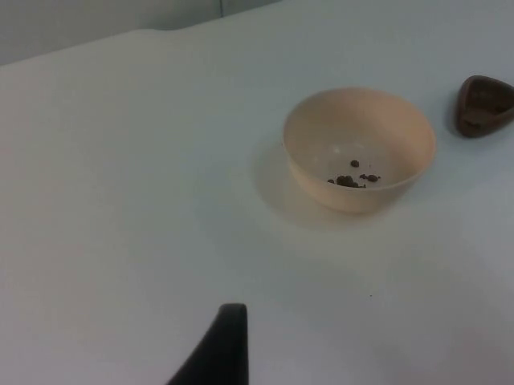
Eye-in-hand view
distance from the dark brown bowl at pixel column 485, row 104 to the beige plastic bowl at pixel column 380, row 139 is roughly 6.1 in
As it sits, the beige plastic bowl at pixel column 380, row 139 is 2.6 in tall.
